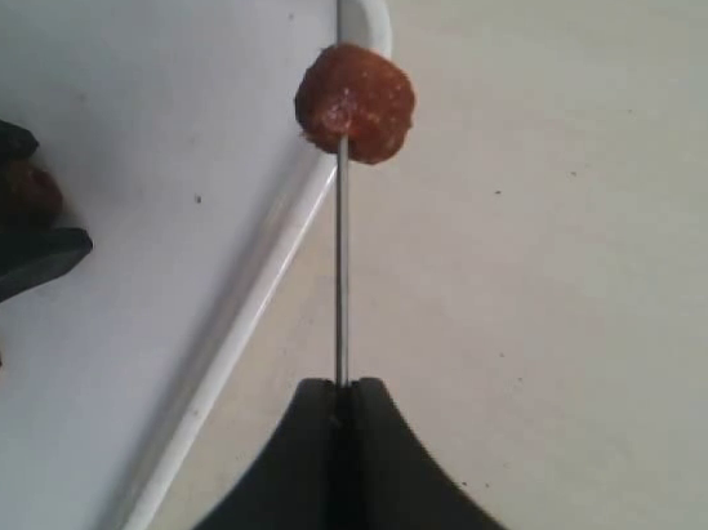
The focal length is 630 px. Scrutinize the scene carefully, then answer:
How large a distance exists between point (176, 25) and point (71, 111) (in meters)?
0.05

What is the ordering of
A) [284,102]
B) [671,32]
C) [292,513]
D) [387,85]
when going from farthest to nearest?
[284,102] → [671,32] → [387,85] → [292,513]

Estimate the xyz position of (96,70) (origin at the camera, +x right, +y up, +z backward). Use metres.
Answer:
(-0.092, 0.069, -0.224)

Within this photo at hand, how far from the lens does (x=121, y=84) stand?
0.725 feet

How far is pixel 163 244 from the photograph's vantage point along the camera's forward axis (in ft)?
0.71

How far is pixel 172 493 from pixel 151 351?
0.05 metres

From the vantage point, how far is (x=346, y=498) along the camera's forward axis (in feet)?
0.36

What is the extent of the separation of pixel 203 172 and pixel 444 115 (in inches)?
3.22

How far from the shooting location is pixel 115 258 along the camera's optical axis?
22.1 centimetres

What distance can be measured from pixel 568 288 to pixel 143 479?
0.15 m

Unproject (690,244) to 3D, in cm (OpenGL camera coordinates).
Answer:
(9.0, 0.6, -17.3)

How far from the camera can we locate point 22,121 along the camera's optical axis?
9.15 inches

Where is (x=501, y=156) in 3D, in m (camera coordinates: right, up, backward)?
(0.043, 0.032, -0.187)

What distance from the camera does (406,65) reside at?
7.67 inches

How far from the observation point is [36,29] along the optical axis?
0.23 m

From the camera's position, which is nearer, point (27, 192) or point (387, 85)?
point (387, 85)

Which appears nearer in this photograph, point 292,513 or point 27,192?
point 292,513

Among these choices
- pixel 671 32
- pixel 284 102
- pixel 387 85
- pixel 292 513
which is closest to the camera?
pixel 292 513

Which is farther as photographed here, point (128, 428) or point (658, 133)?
point (128, 428)

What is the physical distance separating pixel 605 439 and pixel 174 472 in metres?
0.13

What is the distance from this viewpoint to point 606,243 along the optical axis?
0.18 meters

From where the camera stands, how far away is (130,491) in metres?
0.22

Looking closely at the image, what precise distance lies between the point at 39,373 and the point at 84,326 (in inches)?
1.01
